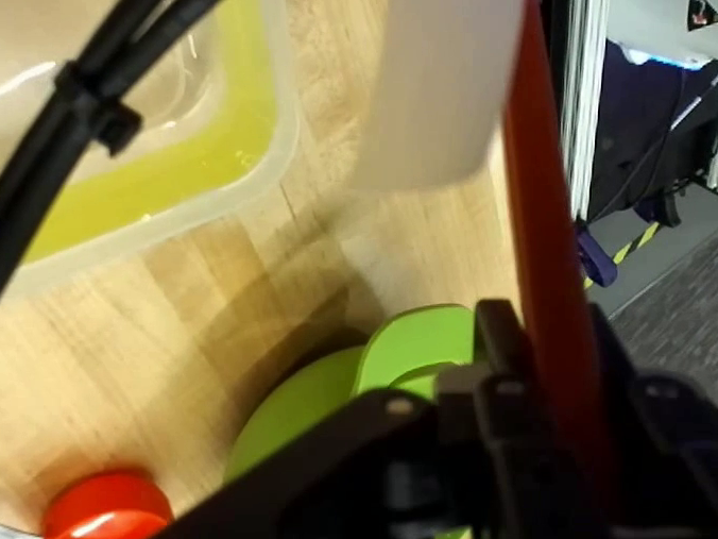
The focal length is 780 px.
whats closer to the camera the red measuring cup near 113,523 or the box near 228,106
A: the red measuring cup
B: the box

B

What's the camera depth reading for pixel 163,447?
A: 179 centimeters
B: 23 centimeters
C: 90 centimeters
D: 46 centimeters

D

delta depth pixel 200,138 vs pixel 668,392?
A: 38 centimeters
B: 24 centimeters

B

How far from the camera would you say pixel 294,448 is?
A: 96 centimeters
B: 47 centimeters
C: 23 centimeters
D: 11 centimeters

D

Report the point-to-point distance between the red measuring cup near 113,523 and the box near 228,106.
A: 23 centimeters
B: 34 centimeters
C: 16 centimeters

A

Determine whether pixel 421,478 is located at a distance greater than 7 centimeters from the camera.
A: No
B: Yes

B

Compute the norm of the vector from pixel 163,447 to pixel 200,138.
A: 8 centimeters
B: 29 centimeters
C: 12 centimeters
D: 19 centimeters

D

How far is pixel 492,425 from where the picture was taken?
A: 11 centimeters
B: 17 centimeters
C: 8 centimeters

A

